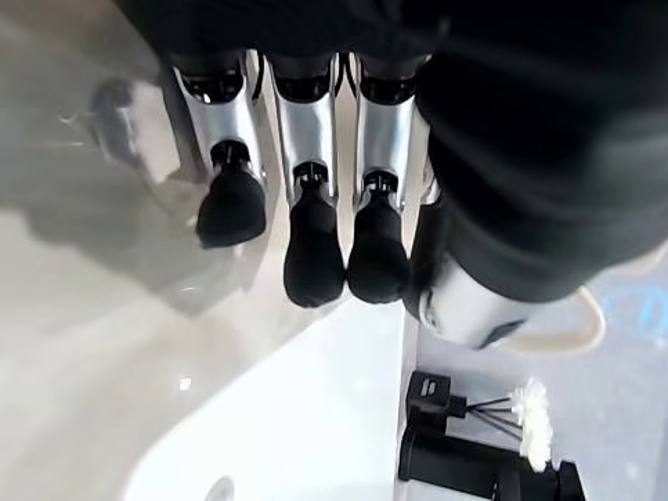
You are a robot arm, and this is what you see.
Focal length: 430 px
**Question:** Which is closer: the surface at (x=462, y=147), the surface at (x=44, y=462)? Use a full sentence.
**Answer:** Comparing how far the surface at (x=462, y=147) and the surface at (x=44, y=462) are from the camera, the nearer is the surface at (x=462, y=147).

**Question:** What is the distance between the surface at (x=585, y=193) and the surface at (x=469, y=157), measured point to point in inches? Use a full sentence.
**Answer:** The Euclidean distance from the surface at (x=585, y=193) to the surface at (x=469, y=157) measures 0.7 inches.

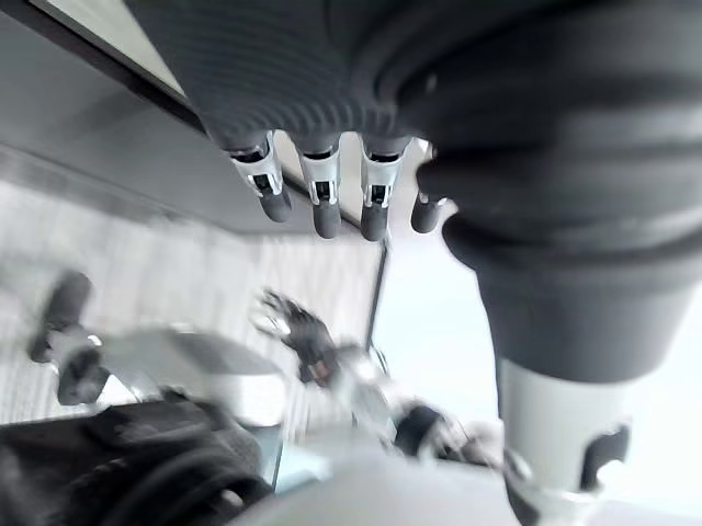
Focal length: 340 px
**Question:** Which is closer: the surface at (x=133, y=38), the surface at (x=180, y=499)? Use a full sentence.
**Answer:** Comparing how far the surface at (x=133, y=38) and the surface at (x=180, y=499) are from the camera, the nearer is the surface at (x=180, y=499).

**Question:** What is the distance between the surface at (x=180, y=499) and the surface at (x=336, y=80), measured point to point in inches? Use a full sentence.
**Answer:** The Euclidean distance from the surface at (x=180, y=499) to the surface at (x=336, y=80) measures 7.1 inches.

